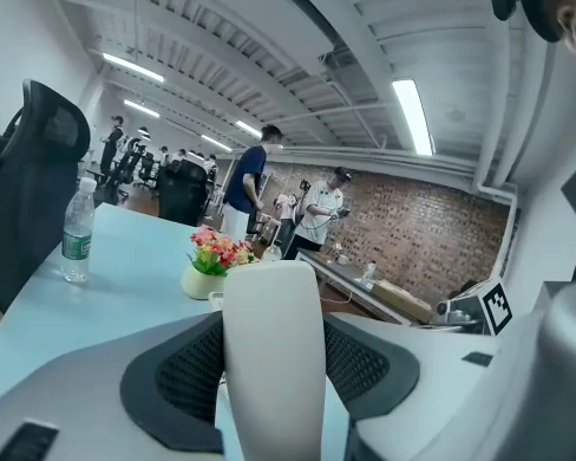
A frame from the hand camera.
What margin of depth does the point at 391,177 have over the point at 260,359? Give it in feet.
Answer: 9.6 feet more distance.
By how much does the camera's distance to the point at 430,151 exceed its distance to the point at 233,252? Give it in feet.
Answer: I'd say 4.5 feet.
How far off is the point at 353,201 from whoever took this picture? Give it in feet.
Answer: The point at 353,201 sits about 11.2 feet away.
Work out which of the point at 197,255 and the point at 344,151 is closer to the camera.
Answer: The point at 197,255 is the nearer one.
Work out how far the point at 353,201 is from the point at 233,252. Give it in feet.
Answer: Roughly 11.1 feet in a straight line.
